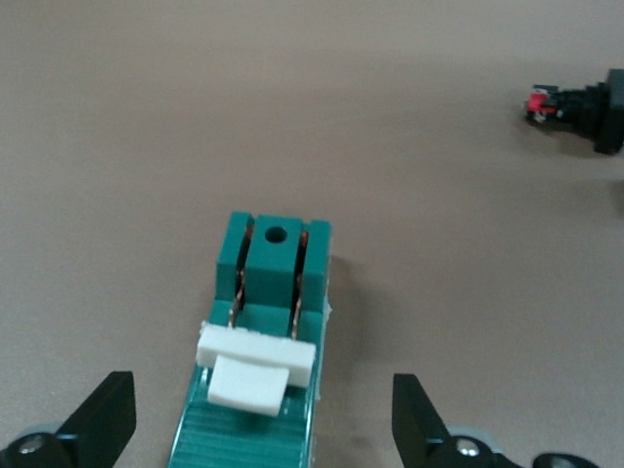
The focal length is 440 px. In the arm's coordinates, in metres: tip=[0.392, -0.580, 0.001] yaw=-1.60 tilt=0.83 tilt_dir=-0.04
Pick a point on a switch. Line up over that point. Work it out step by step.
Switch: at (266, 274)
Where the gripper would land: (263, 398)
Error right in the image ≈ 0.002 m
Error up in the image ≈ 0.032 m
Image right, in the arm's axes = (cos(yaw), sin(yaw)) = (cos(-1.60), sin(-1.60)) = (-0.029, -1.000)
Image up, in the arm's axes = (-sin(yaw), cos(yaw)) = (1.000, -0.029)
Move = error right · image right + error up · image up = 0.002 · (-0.029, -1.000) + 0.032 · (1.000, -0.029) = (0.032, -0.003) m
Target = tip + move = (0.392, -0.580) + (0.032, -0.003) = (0.424, -0.583) m
Length of the move = √(0.032² + (-0.003)²) = 0.032 m
Lined up to begin with (within 0.02 m)? 0.032 ≥ 0.02, so no
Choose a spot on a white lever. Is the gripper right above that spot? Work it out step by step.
White lever: at (251, 365)
Where the gripper would land: (263, 398)
Error right in the image ≈ -0.002 m
Error up in the image ≈ -0.003 m
Image right, in the arm's axes = (cos(yaw), sin(yaw)) = (cos(-1.60), sin(-1.60)) = (-0.029, -1.000)
Image up, in the arm's axes = (-sin(yaw), cos(yaw)) = (1.000, -0.029)
Move = error right · image right + error up · image up = -0.002 · (-0.029, -1.000) + (-0.003) · (1.000, -0.029) = (-0.003, 0.002) m
Target = tip + move = (0.392, -0.580) + (-0.003, 0.002) = (0.389, -0.578) m
Length of the move = √((-0.003)² + 0.002²) = 0.004 m
Lined up (within 0.02 m)? 0.004 < 0.02, so yes
